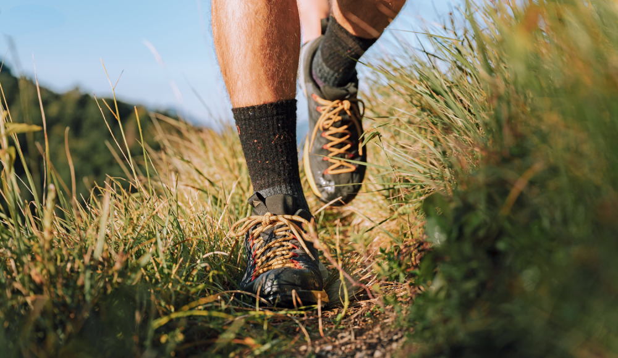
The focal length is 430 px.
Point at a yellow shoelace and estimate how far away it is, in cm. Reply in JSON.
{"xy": [280, 243], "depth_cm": 53.1}
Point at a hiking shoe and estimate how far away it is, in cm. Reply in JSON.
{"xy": [332, 134], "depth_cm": 72.4}
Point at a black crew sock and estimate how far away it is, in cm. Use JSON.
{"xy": [271, 149], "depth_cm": 56.2}
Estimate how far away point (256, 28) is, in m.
0.54
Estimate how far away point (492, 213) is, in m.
0.33
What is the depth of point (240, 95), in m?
0.56
